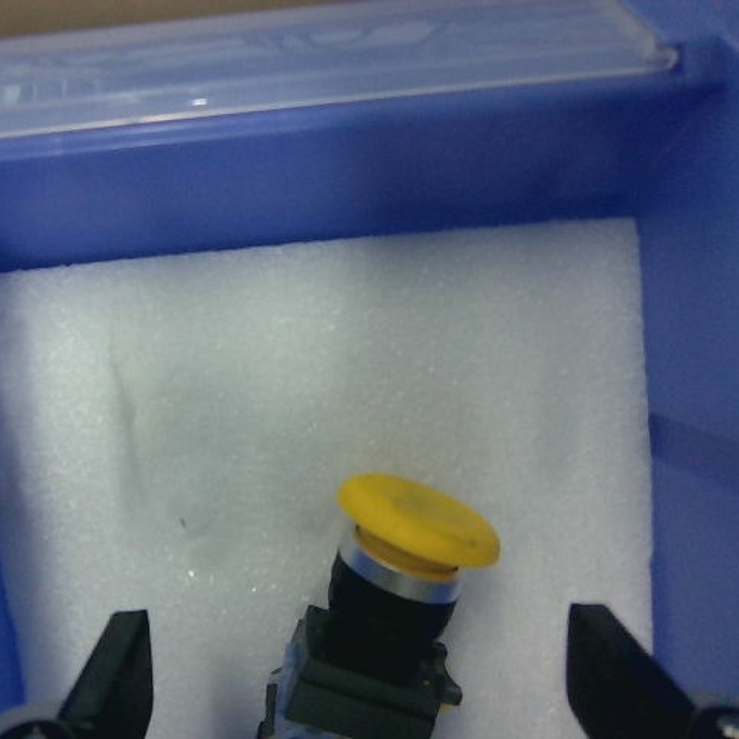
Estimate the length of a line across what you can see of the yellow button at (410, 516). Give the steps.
Physical size ≈ 3.7 cm
Endpoints: (342, 487), (497, 554)
Size in the image = √((497 - 342)² + (554 - 487)²) = 169 px
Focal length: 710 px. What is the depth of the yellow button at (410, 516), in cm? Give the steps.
Distance from the camera = focal length · physical size / size in the image = 710 · 3.7 / 169 = 15.5 cm
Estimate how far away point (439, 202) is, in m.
0.17
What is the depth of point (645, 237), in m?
0.17
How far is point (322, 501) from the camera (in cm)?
18.3
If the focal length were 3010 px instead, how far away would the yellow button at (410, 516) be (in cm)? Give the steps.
Distance from the camera = focal length · physical size / size in the image = 3010 · 3.7 / 169 = 65.9 cm
